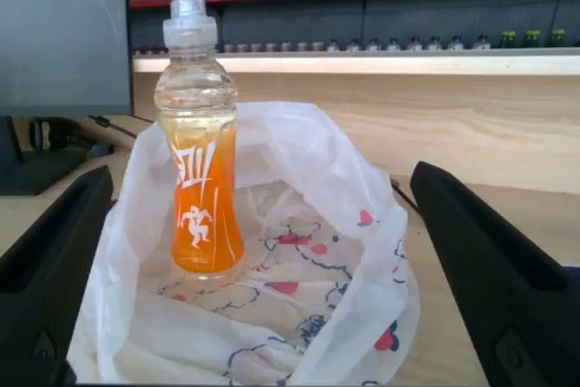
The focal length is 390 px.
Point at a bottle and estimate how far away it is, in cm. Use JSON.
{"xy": [195, 91], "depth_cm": 29.7}
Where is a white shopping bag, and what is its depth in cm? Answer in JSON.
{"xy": [307, 323], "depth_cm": 31.2}
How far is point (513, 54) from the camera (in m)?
0.421
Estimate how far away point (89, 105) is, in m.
0.599
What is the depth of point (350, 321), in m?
0.245
